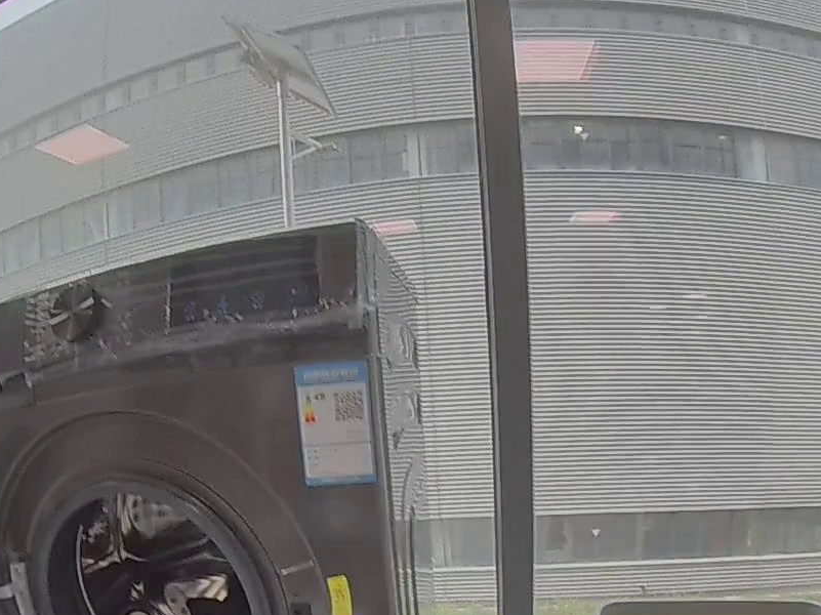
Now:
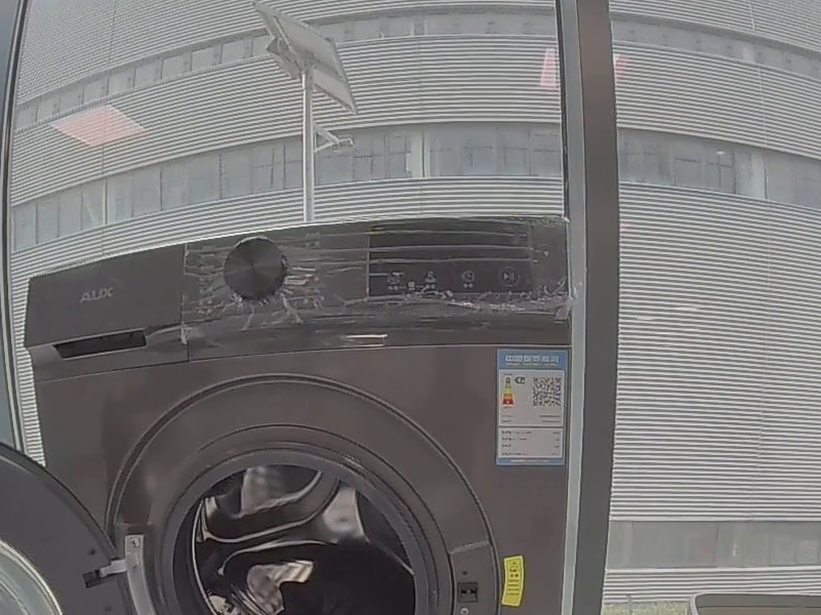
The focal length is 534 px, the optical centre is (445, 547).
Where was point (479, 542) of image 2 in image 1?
[304, 563]
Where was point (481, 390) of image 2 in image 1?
[281, 409]
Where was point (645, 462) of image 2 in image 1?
[575, 460]
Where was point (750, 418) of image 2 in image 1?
[691, 408]
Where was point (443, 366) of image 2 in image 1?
[244, 390]
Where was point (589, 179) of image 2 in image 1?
[490, 169]
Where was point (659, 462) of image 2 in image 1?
[591, 460]
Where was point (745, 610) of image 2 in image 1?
out of view
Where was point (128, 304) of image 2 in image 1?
out of view
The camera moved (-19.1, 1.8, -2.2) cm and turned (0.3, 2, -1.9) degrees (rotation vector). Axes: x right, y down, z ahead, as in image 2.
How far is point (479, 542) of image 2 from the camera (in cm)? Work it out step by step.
Match in image 1: (304, 563)
Lens distortion: small
With the camera's turn undone = (304, 563) rotated by (-0.3, -2, 1.9) degrees = (283, 561)
Parallax in x = 283 - 479 = -196 px
Pixels from centre = 283 - 445 = -162 px
Depth = (focal length · move right - pixels from centre · move ahead) / parallax = (534 · (-19.1) - (-162) · (-2.2)) / (-196) = (-10199.4 - 356.4) / (-196) = -10555.8 / (-196) = 53.9 cm
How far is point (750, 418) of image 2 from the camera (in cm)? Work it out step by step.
Match in image 1: (691, 408)
Lens distortion: too large to triangulate
Depth ≈ 103.9 cm
